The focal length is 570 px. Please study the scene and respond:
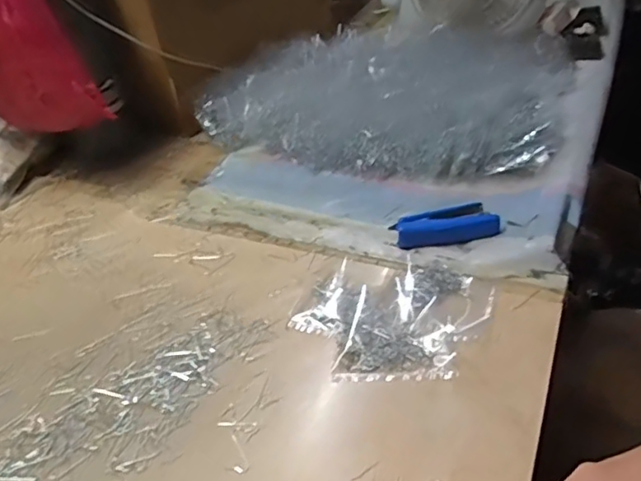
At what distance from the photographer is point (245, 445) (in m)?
0.413

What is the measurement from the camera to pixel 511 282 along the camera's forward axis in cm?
50.6

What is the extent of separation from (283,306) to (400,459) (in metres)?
0.176

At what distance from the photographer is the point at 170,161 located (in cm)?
73.5

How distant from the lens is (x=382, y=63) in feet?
2.605

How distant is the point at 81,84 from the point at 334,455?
0.460 m

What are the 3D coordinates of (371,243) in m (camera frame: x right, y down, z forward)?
(0.051, 0.003, 0.571)

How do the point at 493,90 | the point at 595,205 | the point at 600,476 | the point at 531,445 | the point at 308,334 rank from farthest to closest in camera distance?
the point at 595,205
the point at 493,90
the point at 308,334
the point at 531,445
the point at 600,476

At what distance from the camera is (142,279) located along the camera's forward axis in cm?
56.4

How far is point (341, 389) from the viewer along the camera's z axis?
0.441m

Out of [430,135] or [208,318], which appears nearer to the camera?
[208,318]

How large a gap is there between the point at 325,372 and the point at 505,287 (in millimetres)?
176

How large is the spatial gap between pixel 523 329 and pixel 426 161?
25.0 cm

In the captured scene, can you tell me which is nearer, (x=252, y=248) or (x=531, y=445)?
(x=531, y=445)

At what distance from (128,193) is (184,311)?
23.3 cm

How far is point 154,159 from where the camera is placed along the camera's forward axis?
758 mm

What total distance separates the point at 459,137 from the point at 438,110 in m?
0.057

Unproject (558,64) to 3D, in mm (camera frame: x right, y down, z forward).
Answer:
(319, -236, 763)

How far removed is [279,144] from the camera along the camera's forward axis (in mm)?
705

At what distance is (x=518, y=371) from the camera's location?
16.92 inches

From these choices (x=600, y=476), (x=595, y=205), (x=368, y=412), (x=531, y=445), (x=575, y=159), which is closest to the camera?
(x=600, y=476)

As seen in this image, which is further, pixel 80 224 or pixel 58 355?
pixel 80 224

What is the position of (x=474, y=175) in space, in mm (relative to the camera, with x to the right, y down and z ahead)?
(171, -73, 634)
